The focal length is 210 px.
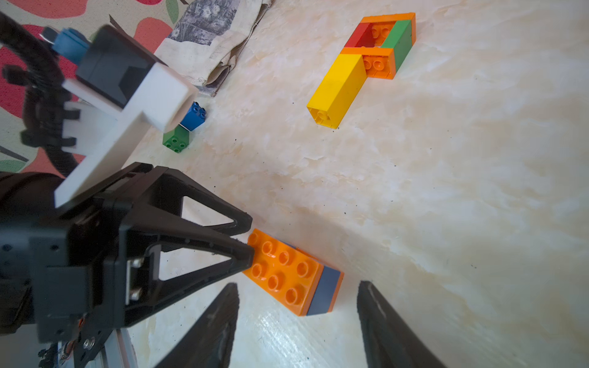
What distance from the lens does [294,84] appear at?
32.3 centimetres

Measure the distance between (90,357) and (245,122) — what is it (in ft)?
1.21

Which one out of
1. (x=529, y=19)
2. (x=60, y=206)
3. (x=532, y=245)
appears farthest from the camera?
(x=529, y=19)

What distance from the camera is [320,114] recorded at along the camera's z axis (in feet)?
0.79

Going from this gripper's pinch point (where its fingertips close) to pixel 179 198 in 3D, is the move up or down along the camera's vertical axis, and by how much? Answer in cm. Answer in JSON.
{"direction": "up", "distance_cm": 3.5}

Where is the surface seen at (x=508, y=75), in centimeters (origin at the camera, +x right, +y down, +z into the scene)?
(19.0, -8.5, 18.3)

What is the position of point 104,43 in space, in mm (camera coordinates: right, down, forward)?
(-99, -64, 105)

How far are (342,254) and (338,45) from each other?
0.926 ft

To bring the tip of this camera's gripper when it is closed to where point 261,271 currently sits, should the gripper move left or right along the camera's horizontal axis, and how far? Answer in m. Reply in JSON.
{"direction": "left", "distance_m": 0.025}

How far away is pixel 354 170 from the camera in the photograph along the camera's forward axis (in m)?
0.21

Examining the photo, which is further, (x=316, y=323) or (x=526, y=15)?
(x=526, y=15)

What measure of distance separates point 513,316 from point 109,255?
23.4cm

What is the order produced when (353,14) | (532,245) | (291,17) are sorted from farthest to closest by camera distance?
(291,17) → (353,14) → (532,245)

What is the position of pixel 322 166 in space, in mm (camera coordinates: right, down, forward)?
(30, -12, 236)

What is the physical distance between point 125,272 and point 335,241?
153 millimetres

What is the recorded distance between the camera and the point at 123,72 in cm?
10.8

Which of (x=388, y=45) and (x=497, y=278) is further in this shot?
(x=388, y=45)

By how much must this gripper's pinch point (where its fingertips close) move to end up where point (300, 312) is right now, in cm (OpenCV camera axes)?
(0.2, 2.6, 3.0)

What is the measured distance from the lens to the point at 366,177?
0.20 metres

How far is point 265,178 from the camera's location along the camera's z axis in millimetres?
269

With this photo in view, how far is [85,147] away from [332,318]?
0.672ft

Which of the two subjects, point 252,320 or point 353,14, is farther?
point 353,14

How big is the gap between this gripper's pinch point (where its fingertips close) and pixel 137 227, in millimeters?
88

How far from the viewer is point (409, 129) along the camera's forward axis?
205 millimetres

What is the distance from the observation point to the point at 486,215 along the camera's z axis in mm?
151

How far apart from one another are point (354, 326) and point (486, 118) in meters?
0.20

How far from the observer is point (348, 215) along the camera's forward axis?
0.648 feet
